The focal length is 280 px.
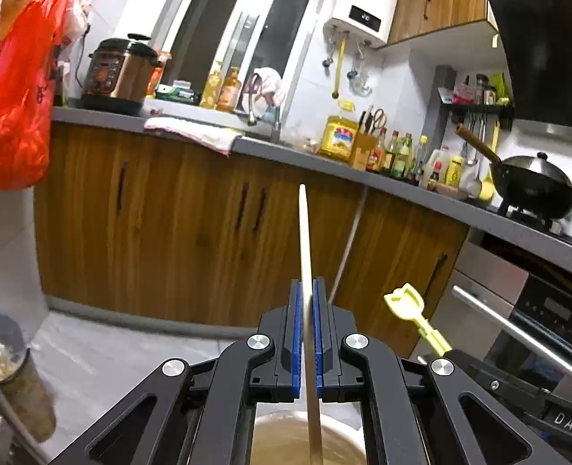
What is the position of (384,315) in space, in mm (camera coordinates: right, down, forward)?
(307, 267, 805)

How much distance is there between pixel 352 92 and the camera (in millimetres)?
1390

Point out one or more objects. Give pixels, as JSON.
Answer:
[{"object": "wooden chopstick", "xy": [304, 238]}]

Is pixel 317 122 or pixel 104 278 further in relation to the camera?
pixel 317 122

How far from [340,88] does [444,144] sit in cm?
65.5

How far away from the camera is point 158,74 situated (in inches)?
46.20

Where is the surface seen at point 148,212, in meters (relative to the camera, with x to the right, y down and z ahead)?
(-0.443, -0.060, 0.808)

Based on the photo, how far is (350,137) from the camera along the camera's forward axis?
1.291m

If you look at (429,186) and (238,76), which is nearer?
(429,186)

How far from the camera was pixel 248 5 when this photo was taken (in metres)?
1.207

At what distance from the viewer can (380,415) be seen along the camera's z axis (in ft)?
0.163

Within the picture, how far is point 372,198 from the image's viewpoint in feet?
3.132

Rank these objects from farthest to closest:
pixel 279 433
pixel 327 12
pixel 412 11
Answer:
pixel 327 12
pixel 412 11
pixel 279 433

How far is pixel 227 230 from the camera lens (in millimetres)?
905

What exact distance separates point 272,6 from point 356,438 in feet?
6.134

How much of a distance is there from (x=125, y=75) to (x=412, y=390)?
106.5 centimetres

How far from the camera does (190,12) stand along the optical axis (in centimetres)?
112.8

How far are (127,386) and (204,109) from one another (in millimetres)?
1247
